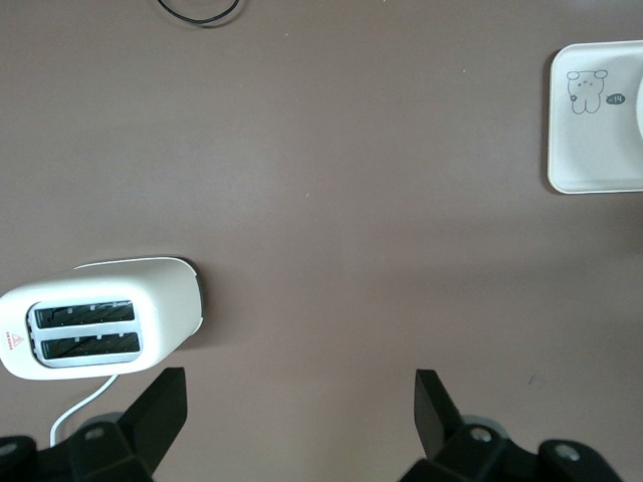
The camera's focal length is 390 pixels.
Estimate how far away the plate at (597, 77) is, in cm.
58.1
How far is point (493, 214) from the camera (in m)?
0.62
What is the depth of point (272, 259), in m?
0.63
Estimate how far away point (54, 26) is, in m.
0.60
